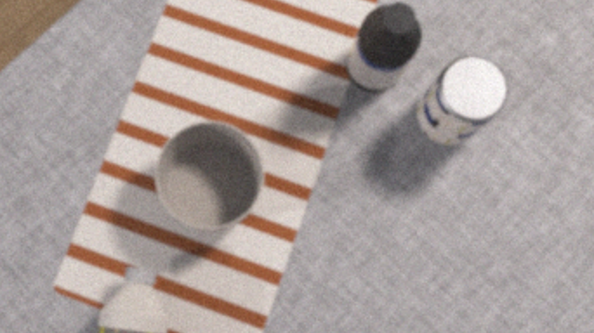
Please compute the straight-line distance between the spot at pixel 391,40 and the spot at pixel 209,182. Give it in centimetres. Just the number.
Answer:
25.1
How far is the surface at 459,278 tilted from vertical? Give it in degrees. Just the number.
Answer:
90
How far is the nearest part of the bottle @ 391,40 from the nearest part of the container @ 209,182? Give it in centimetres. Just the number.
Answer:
13.3
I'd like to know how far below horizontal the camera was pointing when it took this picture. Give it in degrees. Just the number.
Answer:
80
